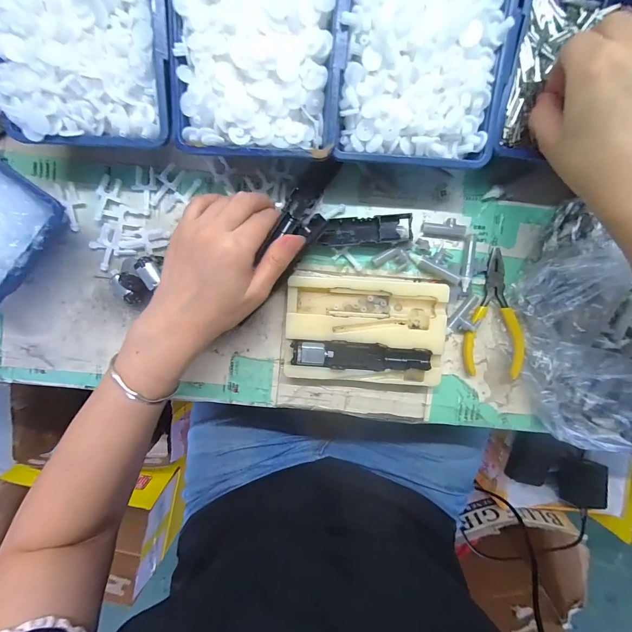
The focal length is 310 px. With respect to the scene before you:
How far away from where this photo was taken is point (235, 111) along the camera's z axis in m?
0.223

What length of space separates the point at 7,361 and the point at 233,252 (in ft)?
0.864

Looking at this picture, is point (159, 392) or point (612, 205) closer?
point (612, 205)

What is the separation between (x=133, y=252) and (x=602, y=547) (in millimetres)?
904

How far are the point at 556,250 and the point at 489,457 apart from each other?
532 millimetres

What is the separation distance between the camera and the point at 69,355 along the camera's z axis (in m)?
0.292

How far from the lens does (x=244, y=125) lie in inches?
8.96

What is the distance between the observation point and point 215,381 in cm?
29.6

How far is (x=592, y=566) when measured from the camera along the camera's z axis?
0.592 metres

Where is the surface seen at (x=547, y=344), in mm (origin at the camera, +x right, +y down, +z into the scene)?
(199, 25, 268)

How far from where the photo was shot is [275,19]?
0.680 ft

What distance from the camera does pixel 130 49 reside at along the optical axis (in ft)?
0.716

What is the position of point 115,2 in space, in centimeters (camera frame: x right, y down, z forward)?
(-13.7, -21.4, 21.3)

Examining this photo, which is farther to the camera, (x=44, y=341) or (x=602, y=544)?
(x=602, y=544)

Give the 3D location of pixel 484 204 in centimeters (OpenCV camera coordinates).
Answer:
(15.1, -10.0, 27.9)

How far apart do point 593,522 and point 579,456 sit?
0.136 meters

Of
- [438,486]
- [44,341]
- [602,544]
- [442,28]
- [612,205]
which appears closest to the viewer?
[612,205]

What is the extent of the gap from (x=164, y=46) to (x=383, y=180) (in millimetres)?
188

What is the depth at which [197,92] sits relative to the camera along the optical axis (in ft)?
0.717

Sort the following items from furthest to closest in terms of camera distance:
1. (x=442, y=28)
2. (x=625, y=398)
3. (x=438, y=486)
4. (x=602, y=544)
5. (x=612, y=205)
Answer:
(x=602, y=544), (x=438, y=486), (x=625, y=398), (x=442, y=28), (x=612, y=205)

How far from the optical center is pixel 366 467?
1.290 ft

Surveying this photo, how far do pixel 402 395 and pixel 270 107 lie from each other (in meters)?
0.264
